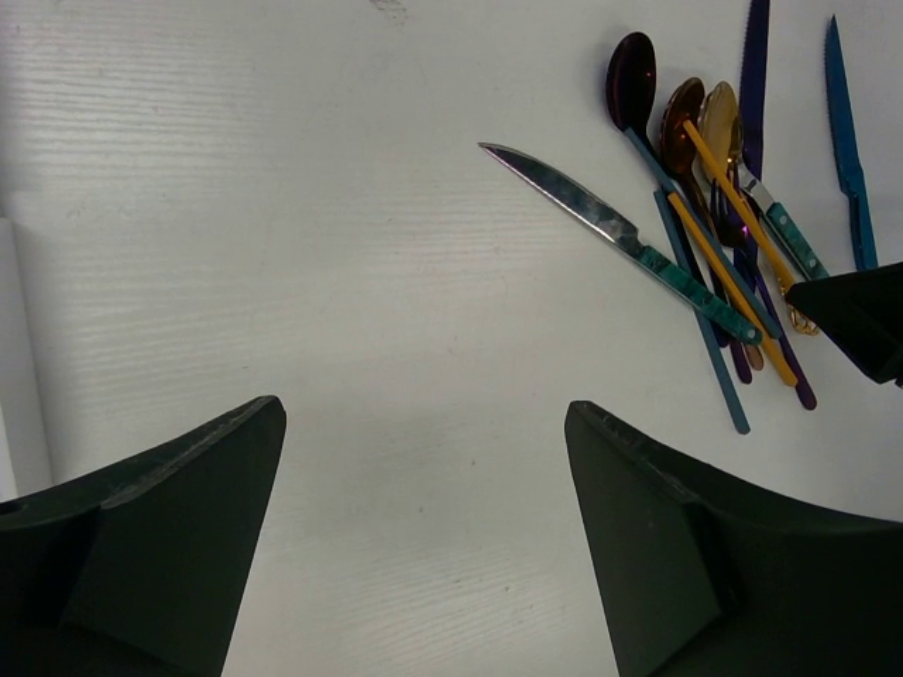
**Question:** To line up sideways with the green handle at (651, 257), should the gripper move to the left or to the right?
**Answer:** Right.

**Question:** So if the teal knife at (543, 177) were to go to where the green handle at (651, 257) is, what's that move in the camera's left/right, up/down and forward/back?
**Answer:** Right by 2.7 in, then down by 1.6 in, then forward by 1.0 in.

